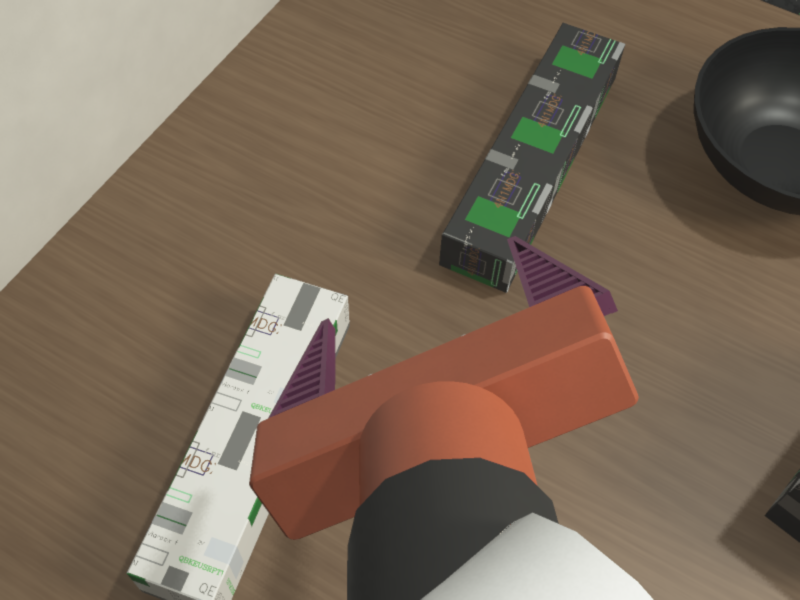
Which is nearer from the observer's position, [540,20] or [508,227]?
[508,227]

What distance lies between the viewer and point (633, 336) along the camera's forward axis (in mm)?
589

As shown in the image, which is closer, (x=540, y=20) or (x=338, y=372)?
(x=338, y=372)

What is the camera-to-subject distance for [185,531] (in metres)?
0.484

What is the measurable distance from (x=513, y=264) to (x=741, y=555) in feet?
0.676

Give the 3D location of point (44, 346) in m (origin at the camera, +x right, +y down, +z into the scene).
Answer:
(-0.214, 0.028, 0.579)

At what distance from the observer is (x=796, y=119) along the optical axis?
0.675 metres

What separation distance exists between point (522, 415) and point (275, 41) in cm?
49.6

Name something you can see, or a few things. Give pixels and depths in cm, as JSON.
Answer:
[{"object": "box", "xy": [217, 462], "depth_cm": 50.3}]

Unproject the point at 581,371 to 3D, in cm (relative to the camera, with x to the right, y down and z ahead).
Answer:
(5.4, 2.1, 28.5)

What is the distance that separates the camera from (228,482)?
498 mm

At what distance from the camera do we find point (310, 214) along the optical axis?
63.2 cm

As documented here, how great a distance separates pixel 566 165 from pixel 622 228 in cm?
5.5

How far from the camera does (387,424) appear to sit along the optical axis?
274 millimetres

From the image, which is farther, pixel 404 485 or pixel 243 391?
pixel 243 391

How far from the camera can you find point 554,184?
2.000ft

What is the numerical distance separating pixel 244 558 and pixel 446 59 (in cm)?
39.0

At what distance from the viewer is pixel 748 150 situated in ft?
2.169
